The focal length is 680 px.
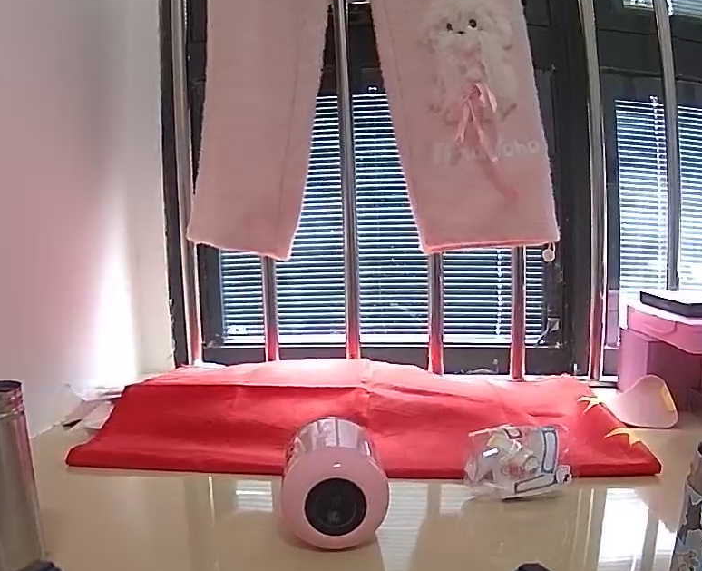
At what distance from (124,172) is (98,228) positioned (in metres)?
0.15

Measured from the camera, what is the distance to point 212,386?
2.806 feet

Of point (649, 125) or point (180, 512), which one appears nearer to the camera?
point (180, 512)

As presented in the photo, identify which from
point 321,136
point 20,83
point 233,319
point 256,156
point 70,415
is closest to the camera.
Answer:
point 20,83

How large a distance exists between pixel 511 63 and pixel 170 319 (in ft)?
2.35

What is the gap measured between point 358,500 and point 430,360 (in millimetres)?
588

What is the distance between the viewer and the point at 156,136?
3.770 feet

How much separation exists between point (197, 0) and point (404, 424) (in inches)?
30.67

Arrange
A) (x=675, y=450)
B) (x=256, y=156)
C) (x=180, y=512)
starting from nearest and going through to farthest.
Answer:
(x=180, y=512)
(x=675, y=450)
(x=256, y=156)

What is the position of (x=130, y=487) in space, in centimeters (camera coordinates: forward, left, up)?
(62.7, 22.0, -19.7)

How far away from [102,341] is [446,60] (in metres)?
0.68

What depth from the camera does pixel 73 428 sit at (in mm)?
832

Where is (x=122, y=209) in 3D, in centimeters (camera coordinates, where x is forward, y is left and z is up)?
(113.1, 39.2, 14.2)

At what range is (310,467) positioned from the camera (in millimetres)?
486

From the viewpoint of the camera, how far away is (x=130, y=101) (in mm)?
1141

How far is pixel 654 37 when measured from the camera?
101.1 centimetres

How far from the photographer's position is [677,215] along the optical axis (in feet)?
3.29

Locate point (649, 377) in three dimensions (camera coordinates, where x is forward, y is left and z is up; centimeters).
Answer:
(87.9, -42.1, -11.4)

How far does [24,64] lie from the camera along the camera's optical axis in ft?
2.64

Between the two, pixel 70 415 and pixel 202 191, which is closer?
pixel 70 415

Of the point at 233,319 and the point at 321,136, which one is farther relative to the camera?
the point at 233,319

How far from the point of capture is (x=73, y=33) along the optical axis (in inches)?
37.13

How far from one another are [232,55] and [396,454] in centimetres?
63.1
